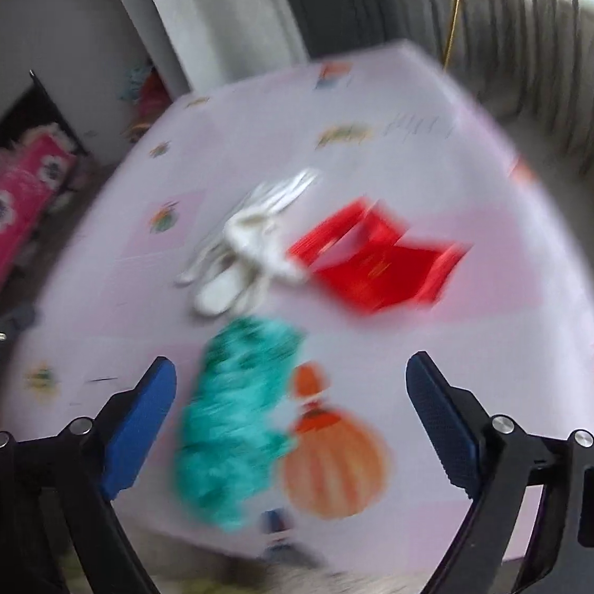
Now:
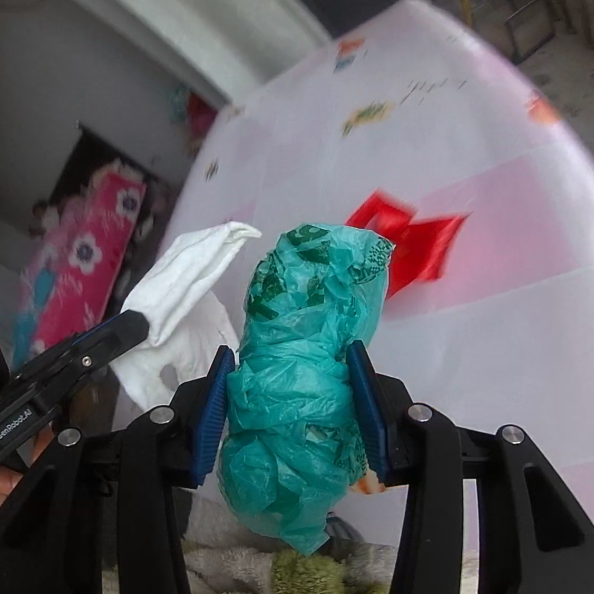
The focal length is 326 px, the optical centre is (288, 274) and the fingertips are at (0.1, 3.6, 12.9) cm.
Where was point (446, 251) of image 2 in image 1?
[449, 274]
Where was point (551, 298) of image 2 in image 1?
[525, 332]
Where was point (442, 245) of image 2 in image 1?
[445, 268]
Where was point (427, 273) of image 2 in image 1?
[424, 293]
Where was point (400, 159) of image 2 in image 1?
[378, 183]
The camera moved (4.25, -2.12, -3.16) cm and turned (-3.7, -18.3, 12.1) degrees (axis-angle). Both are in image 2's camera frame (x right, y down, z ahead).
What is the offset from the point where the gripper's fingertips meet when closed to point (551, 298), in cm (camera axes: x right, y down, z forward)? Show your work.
In image 1: (525, 332)
Lens distortion: significant, but it mostly cancels in the depth
Without the rotation = (525, 332) rotated by (3.7, 18.3, -12.1) degrees = (748, 245)
Parallax in x = 748 - 551 = 197 px
Pixels from centre = 748 - 288 = 460 px
Depth = (focal length × move right - pixels from centre × move ahead) / parallax = (326 × 4.25 - 460 × (-3.16)) / 197 = (1385.5 - (-1453.6)) / 197 = 2839.1 / 197 = 14.4 cm
Right of the camera ≈ 15.4 cm
Down from the camera ≈ 1.4 cm
Offset = (right, down, depth) - fingertips = (15.4, 1.4, 14.4) - (0.1, 3.6, 12.9) = (15.3, -2.2, 1.5) cm
Between the fingers? no
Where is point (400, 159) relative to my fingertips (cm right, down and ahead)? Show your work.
In image 1: (378, 183)
Lens distortion: too large to triangulate
Depth by eye ≈ 26.9 cm
Right of the camera ≈ 10.1 cm
Down from the camera ≈ -10.4 cm
Offset = (right, down, depth) - fingertips = (10.1, -10.4, 26.9) - (0.1, 3.6, 12.9) = (10.0, -14.0, 14.0) cm
Between the fingers? no
